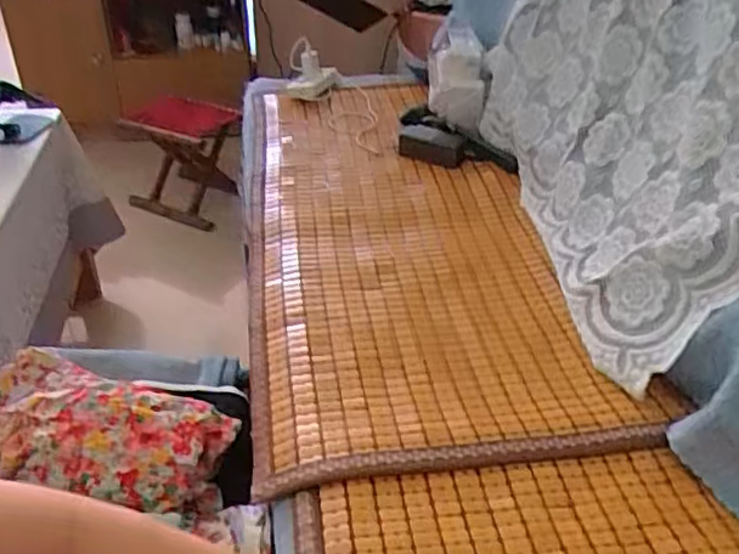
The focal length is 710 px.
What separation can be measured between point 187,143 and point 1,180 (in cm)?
52.9

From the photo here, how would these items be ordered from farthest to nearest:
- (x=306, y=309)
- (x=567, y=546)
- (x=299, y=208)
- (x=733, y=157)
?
1. (x=299, y=208)
2. (x=306, y=309)
3. (x=733, y=157)
4. (x=567, y=546)

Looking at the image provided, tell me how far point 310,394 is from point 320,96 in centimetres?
84.1

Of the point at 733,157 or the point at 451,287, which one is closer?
the point at 733,157

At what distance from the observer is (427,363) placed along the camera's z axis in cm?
92.4

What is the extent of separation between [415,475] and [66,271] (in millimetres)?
1113

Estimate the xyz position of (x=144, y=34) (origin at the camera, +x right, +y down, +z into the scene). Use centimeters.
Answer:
(-64.0, -68.8, 201.6)

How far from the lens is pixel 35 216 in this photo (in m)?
1.299

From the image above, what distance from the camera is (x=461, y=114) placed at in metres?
1.415

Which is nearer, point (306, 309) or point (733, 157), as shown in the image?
point (733, 157)

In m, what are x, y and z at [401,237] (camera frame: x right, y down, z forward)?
(0.052, -0.064, 1.153)

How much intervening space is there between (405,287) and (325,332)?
0.148 metres

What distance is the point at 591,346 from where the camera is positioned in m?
0.919

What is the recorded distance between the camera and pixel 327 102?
1.520m

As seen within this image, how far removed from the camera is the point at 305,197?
129.4cm

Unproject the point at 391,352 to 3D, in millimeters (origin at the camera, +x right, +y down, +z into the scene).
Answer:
(30, 101, 943)

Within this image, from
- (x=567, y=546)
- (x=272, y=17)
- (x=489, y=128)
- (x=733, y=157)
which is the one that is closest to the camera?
(x=567, y=546)

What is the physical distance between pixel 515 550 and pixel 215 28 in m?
1.740

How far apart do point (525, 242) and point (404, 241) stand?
0.628 feet

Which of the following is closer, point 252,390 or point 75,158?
point 252,390

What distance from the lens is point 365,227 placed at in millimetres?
1173

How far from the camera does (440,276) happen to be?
3.478ft

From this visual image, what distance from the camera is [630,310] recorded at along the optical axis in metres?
0.912
